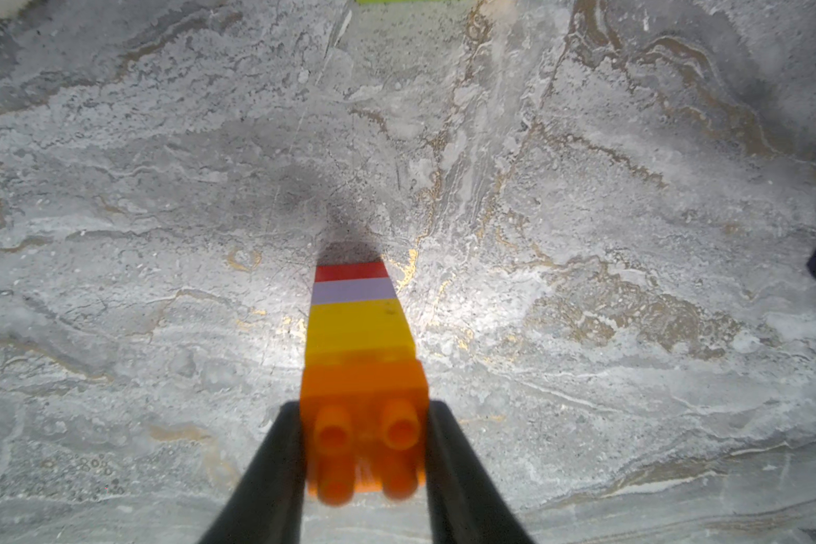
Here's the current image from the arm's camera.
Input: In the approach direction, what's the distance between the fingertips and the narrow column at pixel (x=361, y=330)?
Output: roughly 1.9 centimetres
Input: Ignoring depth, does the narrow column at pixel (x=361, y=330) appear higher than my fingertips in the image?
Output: yes
